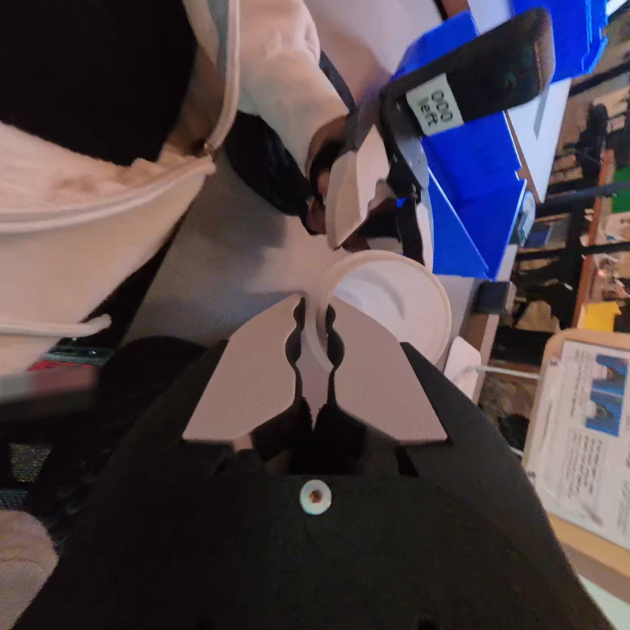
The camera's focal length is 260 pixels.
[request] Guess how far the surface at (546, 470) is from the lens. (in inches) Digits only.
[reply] 16.8
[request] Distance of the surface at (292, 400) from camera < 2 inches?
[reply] nope
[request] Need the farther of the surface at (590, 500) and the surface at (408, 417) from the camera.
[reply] surface at (590, 500)
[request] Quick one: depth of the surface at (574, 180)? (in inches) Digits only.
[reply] 76.3
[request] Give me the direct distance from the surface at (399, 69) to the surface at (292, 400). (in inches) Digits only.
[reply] 17.7
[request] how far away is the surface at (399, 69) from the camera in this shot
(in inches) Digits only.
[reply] 13.5
